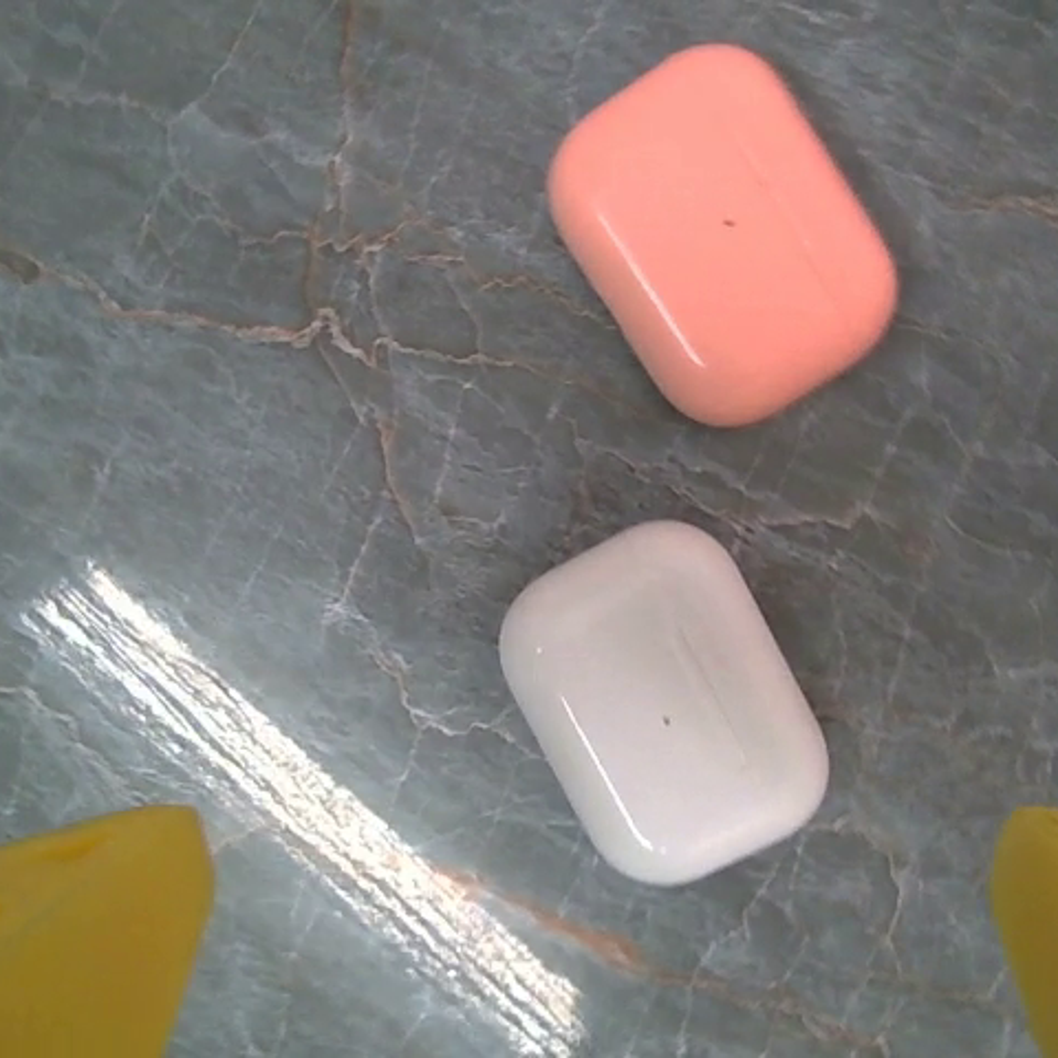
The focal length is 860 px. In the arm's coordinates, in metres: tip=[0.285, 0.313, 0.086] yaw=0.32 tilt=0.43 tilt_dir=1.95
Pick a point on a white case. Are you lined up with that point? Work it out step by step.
White case: at (664, 699)
Spot straight below the gripper: (607, 732)
Offset right in the picture ≈ 0.009 m
Offset up in the picture ≈ 0.005 m
Picture right, in the arm's axes = (cos(yaw), sin(yaw)) = (cos(0.32), sin(0.32)) = (0.949, 0.315)
Picture up, in the arm's axes = (-sin(yaw), cos(yaw)) = (-0.315, 0.949)
Move = offset right × picture right + offset up × picture up = 0.009 × (0.949, 0.315) + 0.005 × (-0.315, 0.949) = (0.007, 0.008) m
Target = tip + move = (0.285, 0.313) + (0.007, 0.008) = (0.292, 0.321) m
Length of the move = √(0.007² + 0.008²) = 0.011 m
Lined up (within 0.02 m)? 0.011 < 0.02, so yes
